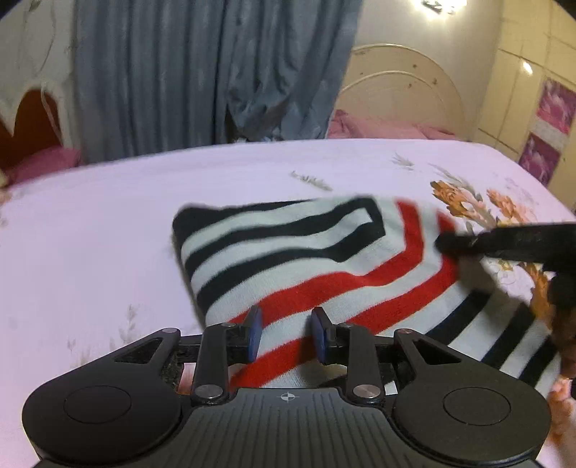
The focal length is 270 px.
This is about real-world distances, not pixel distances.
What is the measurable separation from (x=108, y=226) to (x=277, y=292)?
0.214 m

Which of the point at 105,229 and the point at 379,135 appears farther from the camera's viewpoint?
the point at 379,135

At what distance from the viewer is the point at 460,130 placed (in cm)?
198.8

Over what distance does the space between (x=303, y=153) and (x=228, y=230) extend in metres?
0.263

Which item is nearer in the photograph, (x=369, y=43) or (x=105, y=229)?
(x=105, y=229)

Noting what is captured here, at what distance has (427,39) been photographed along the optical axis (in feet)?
4.322

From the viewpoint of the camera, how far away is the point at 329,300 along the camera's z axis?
156mm

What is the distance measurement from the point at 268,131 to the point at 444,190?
113.2 centimetres

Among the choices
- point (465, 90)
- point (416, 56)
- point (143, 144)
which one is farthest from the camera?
point (465, 90)

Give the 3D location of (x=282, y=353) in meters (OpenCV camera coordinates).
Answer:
(-0.003, 0.053, 0.132)

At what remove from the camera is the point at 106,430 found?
0.130 feet

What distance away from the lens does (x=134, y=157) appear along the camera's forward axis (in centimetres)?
119.8

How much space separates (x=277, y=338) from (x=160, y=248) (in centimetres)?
15.7

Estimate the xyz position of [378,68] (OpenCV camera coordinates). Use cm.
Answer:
(58.6, -118.2, 139.2)

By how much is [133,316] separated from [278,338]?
4.75 inches

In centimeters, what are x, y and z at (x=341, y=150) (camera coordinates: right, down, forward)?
(9.4, -17.7, 45.2)

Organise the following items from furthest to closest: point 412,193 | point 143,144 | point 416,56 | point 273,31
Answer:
1. point 416,56
2. point 143,144
3. point 273,31
4. point 412,193

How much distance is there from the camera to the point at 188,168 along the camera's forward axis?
348 mm

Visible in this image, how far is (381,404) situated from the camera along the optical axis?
0.059 m

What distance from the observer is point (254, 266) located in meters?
0.175

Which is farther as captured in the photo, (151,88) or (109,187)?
(151,88)

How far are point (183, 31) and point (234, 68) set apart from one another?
1.109ft

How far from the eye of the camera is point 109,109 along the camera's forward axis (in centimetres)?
97.8
